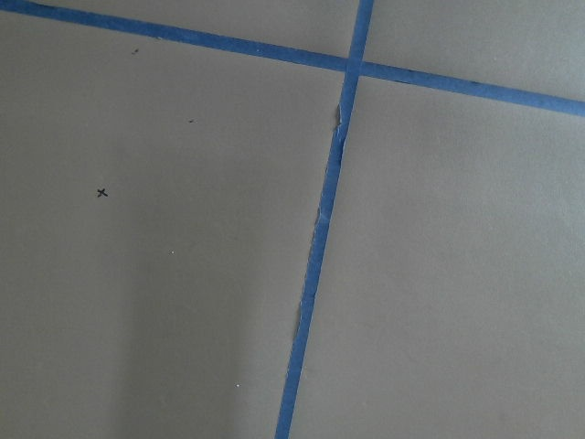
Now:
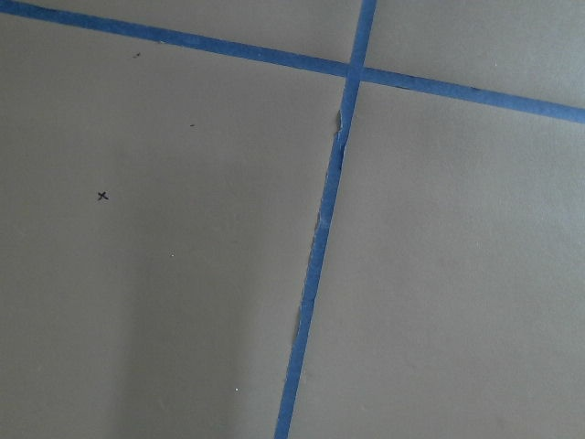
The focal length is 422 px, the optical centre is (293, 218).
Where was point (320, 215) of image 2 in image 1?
[320, 210]
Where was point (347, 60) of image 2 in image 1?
[346, 55]
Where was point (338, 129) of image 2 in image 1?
[338, 124]
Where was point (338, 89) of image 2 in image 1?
[337, 83]
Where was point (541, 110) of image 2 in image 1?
[541, 103]
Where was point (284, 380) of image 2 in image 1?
[285, 375]
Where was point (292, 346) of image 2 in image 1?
[292, 341]
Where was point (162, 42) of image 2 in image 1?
[160, 38]
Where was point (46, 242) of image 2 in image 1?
[46, 239]
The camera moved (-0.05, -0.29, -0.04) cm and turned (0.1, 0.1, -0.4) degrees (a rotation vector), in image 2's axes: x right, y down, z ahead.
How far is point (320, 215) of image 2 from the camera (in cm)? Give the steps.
Same point in image 1: (320, 210)
Lens distortion: small
Corrected for the turn = (320, 210) rotated by (-0.1, -0.1, 0.4) degrees = (319, 211)
Shift in y = 211 - 215 = -4 px, too small to triangulate
Estimated depth ~ 31.6 cm
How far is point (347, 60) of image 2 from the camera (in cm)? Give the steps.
Same point in image 1: (346, 55)
Lens distortion: small
Corrected for the turn = (346, 55) rotated by (-0.1, -0.1, 0.4) degrees = (346, 56)
Shift in y = 56 - 60 = -4 px, too small to triangulate
Estimated depth ~ 30.9 cm
